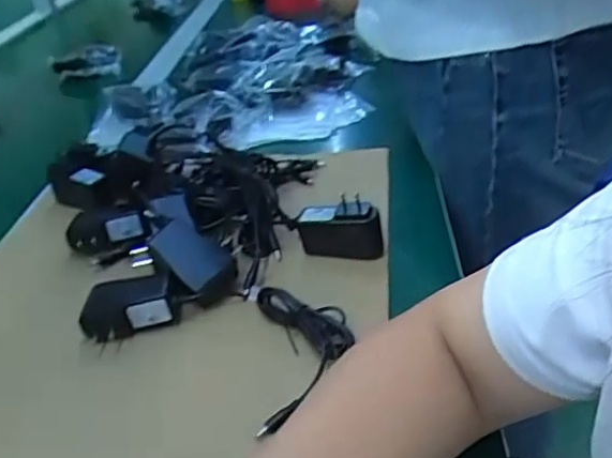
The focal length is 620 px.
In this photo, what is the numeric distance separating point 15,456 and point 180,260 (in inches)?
10.18

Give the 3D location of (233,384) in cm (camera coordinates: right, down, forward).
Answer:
(-6.9, 14.8, 59.2)

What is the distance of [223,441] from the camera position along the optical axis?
2.064ft

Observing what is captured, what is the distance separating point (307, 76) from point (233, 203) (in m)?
0.329

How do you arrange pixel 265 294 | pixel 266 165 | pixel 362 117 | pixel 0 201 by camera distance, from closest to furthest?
1. pixel 265 294
2. pixel 266 165
3. pixel 362 117
4. pixel 0 201

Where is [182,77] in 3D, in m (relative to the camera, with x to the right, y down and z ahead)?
(-0.194, -0.240, 0.989)

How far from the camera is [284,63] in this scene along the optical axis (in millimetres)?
889

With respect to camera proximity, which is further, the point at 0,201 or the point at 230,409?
the point at 0,201

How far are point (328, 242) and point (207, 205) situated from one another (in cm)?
12.3

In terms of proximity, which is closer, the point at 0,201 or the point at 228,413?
the point at 228,413

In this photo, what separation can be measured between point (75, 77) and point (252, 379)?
2.485ft

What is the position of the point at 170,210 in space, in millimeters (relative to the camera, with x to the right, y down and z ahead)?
(-119, -17, 552)

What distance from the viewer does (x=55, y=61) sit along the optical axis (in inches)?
44.19

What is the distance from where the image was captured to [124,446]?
0.613 meters

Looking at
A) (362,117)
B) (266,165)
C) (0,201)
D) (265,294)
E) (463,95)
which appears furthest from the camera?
(0,201)

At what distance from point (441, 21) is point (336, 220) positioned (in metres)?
0.210

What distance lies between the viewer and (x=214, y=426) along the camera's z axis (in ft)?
2.020

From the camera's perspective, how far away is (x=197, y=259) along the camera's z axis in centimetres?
51.2

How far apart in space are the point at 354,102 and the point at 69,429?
544 millimetres

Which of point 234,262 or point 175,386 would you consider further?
point 175,386

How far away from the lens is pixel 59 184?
67.3 cm

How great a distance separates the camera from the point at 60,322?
1.725 feet

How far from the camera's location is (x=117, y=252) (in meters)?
0.589
